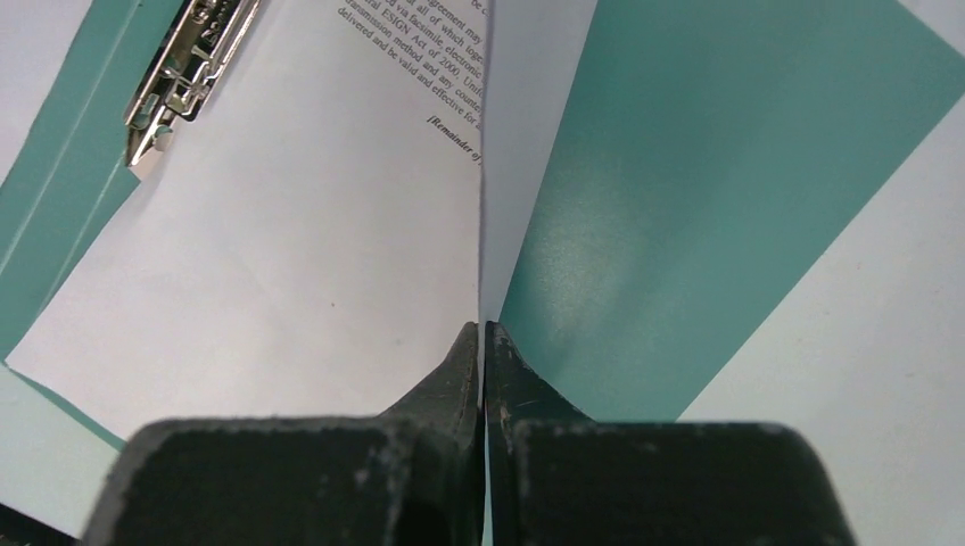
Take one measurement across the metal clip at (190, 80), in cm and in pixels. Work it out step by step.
True size ≈ 2.3 cm
Edges: (154, 60), (211, 92)
Size in the image = √((211 − 154)² + (92 − 60)²) = 65 px
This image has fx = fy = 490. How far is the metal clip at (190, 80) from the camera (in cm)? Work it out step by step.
Distance from the camera = focal length × true size ÷ size in the image = 490 × 2.3 ÷ 65 = 17.3 cm
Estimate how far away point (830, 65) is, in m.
0.166
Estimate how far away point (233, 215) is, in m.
0.186
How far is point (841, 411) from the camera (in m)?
0.190
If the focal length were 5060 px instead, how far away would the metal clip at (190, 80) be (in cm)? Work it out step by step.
Distance from the camera = focal length × true size ÷ size in the image = 5060 × 2.3 ÷ 65 = 179.0 cm
